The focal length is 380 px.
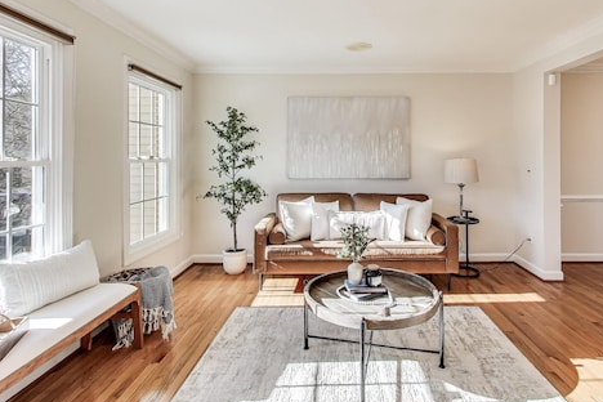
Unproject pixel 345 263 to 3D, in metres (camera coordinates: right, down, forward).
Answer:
(0.48, 0.64, 3.93)

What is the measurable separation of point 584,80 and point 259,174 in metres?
4.28

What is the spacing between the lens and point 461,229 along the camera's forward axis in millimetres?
4693

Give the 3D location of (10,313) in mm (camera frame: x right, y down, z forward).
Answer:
(-1534, 592, 2220)

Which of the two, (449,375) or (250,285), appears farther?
(250,285)

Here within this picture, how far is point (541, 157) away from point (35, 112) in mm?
4555

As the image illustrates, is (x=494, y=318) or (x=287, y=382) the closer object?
(x=287, y=382)

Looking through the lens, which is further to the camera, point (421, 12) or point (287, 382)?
point (421, 12)

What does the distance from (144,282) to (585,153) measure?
5074 millimetres

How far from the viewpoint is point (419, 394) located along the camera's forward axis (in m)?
2.09

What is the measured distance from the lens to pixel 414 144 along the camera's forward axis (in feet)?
15.2

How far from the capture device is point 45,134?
264cm

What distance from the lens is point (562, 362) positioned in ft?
7.70

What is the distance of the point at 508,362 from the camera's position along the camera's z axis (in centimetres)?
236

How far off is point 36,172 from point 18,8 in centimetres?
99

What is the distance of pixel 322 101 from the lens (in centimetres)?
467

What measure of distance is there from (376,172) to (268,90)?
172 cm

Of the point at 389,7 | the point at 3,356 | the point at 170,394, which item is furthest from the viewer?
the point at 389,7

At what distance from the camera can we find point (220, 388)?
2279 millimetres

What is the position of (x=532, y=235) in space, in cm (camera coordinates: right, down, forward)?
(272, 40, 417)

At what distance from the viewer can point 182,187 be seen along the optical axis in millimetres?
4641

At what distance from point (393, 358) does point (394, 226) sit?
1.75 m

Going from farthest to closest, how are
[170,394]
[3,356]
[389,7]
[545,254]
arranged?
[545,254] > [389,7] > [170,394] > [3,356]
